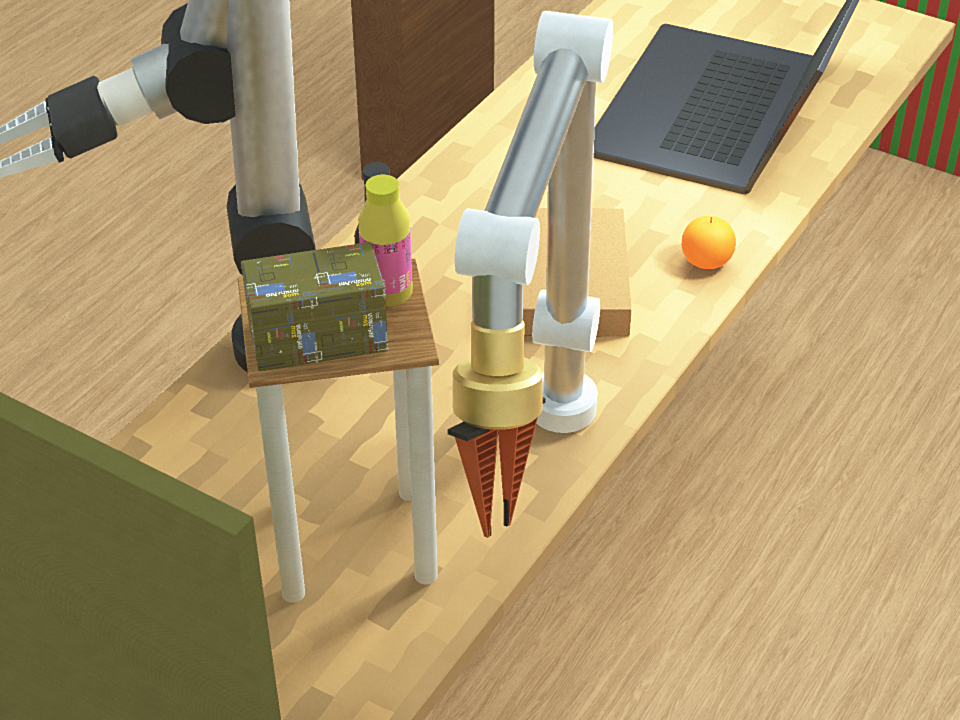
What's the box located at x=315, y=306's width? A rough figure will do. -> About 12 cm.
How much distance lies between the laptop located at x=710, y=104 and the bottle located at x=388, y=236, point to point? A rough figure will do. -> Somewhere around 97 cm.
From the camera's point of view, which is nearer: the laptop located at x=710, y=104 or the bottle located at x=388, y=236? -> The bottle is in front.
